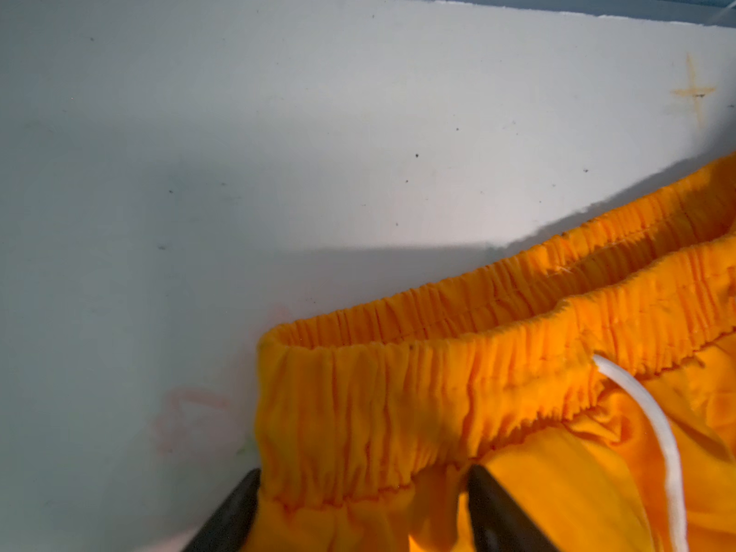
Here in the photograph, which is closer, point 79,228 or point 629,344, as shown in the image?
point 79,228

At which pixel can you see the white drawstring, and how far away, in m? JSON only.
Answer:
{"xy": [652, 420], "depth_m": 0.108}

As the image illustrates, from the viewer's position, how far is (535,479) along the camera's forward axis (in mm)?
92

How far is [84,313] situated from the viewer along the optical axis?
0.090 meters

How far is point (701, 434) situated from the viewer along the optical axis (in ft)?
0.377

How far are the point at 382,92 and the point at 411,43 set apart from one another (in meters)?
0.025

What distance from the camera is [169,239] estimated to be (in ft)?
0.322

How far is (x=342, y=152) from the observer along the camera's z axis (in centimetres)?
11.8

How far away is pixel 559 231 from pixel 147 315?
0.165m

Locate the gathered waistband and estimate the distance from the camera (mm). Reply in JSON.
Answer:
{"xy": [413, 382], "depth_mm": 92}

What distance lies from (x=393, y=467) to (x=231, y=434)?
0.053m

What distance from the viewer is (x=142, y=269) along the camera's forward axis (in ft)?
0.312

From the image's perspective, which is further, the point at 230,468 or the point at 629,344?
the point at 629,344

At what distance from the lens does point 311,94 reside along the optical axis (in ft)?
0.383

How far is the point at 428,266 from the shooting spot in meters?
0.123

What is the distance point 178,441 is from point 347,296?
0.068 m

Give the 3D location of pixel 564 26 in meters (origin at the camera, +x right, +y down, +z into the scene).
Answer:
(0.094, -0.111, 0.156)

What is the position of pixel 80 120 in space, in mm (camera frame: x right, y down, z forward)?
(-85, -43, 95)

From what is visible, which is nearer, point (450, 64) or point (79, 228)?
point (79, 228)
